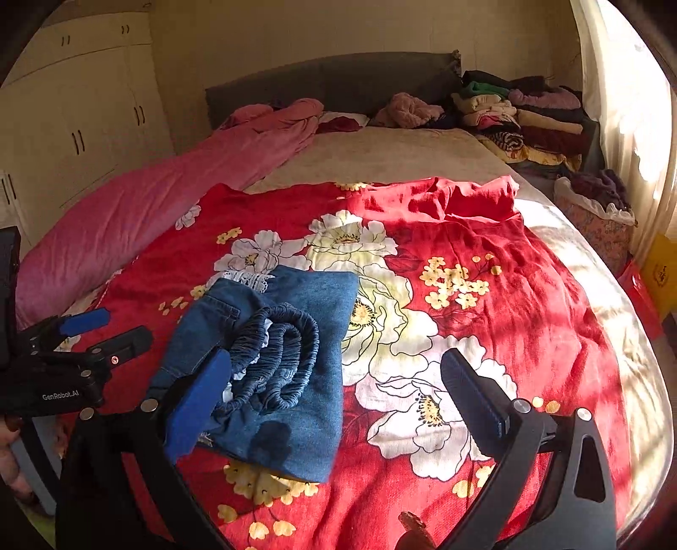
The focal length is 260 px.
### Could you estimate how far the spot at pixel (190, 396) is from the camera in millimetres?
The camera is 74 mm from the spot at pixel (190, 396).

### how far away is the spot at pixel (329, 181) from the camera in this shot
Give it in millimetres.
Somewhere near 706 mm.

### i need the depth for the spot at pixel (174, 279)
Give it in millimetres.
Somewhere near 389 mm.

